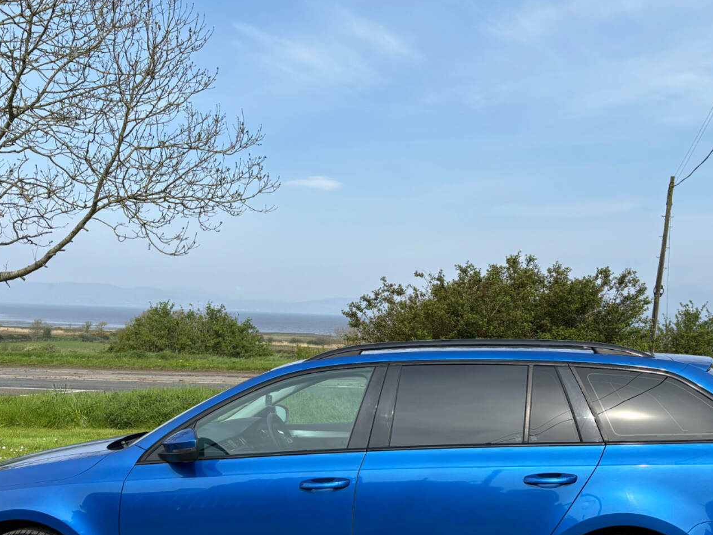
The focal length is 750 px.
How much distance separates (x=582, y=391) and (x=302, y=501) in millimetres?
1523

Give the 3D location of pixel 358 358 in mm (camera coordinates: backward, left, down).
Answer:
(-4047, -10, 495)

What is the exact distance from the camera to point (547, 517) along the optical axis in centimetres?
347

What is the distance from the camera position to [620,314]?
18649 mm

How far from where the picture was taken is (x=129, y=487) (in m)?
3.78

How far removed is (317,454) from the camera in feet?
12.3

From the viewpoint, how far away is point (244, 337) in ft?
121

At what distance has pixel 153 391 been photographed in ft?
44.0

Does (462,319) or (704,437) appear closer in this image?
(704,437)

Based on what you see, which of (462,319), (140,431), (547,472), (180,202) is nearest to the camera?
(547,472)

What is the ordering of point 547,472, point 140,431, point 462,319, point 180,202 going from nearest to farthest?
1. point 547,472
2. point 140,431
3. point 180,202
4. point 462,319

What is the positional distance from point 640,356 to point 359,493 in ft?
5.52

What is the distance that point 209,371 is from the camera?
26688mm

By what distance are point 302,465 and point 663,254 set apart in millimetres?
24634

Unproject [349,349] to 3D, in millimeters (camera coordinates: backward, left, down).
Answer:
(-4180, 37, 461)

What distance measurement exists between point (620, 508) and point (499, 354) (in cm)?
98

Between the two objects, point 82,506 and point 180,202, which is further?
point 180,202

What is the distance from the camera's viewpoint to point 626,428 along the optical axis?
3657mm

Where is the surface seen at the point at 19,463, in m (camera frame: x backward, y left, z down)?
(-4.22, 1.90, 1.11)

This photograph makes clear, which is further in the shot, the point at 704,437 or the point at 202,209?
the point at 202,209

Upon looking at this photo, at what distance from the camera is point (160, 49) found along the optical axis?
1403 cm

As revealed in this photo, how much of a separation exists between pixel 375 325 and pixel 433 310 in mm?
1973

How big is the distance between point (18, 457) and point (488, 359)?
2.82 meters
